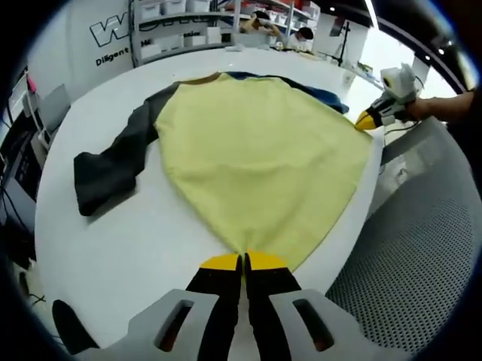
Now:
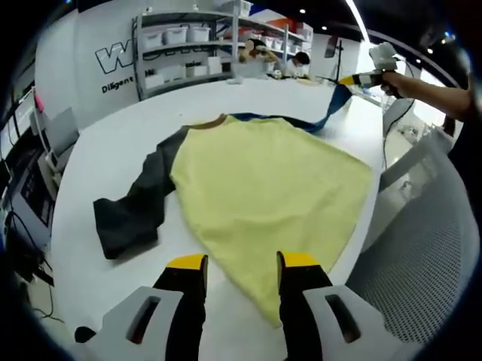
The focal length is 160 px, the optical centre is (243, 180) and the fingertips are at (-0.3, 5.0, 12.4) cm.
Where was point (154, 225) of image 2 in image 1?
[133, 174]
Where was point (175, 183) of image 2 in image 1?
[158, 131]
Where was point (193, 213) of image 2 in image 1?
[173, 157]
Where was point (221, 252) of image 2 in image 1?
[198, 195]
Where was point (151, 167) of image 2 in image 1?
[136, 119]
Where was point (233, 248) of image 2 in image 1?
[214, 193]
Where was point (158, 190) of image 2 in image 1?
[141, 139]
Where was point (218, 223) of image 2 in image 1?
[199, 168]
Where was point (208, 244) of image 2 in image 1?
[182, 185]
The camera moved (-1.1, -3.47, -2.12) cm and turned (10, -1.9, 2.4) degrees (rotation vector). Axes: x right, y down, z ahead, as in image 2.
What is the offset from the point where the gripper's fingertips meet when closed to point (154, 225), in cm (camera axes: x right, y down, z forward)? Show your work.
In image 1: (133, 174)
Lens distortion: too large to triangulate
Depth by eye ≈ 18.1 cm
Right of the camera ≈ -11.8 cm
Down from the camera ≈ 6.0 cm
Offset = (right, down, depth) - fingertips = (-11.8, 6.0, 18.1) - (-0.3, 5.0, 12.4) = (-11.5, 1.0, 5.7) cm
Between the fingers? no
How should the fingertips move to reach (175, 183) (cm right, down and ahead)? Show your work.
In image 1: (158, 131)
Lens distortion: too large to triangulate
Depth by eye ≈ 23.4 cm
Right of the camera ≈ -10.6 cm
Down from the camera ≈ 0.6 cm
Offset = (right, down, depth) - fingertips = (-10.6, 0.6, 23.4) - (-0.3, 5.0, 12.4) = (-10.3, -4.4, 11.0) cm
Between the fingers? no
